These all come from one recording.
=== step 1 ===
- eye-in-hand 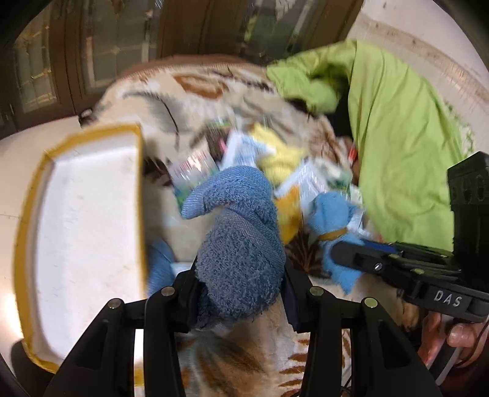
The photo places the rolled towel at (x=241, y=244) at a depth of nine centimetres.
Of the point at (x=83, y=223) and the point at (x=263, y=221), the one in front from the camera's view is the point at (x=263, y=221).
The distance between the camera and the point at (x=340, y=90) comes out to thirty-nine centimetres.
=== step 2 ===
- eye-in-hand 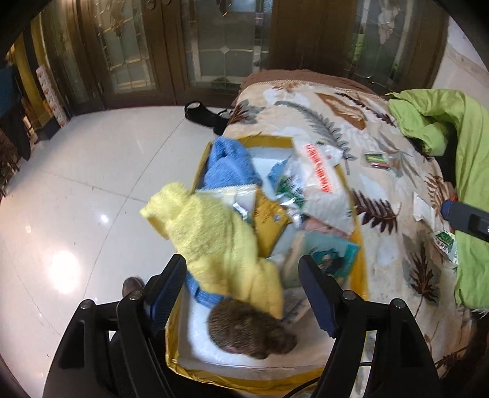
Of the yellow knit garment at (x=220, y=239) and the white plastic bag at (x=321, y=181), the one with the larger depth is the white plastic bag.
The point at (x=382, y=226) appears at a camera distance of twenty-three centimetres.
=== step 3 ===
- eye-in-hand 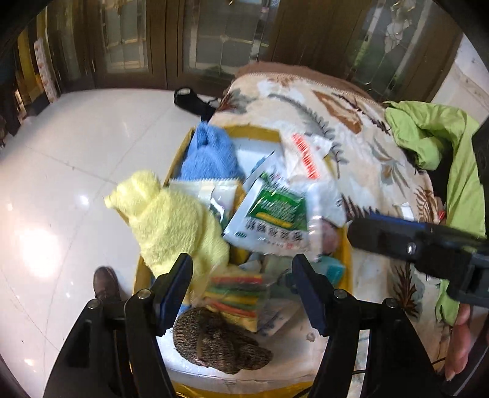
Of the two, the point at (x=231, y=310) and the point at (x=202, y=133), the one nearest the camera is the point at (x=231, y=310).
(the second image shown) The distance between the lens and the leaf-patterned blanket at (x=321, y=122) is thirty-five centimetres.
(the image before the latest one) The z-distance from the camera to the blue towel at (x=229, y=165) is twenty-two centimetres.
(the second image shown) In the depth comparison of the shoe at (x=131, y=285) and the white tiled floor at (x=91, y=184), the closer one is the shoe.
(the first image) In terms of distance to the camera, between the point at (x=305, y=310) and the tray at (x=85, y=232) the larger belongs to the tray at (x=85, y=232).
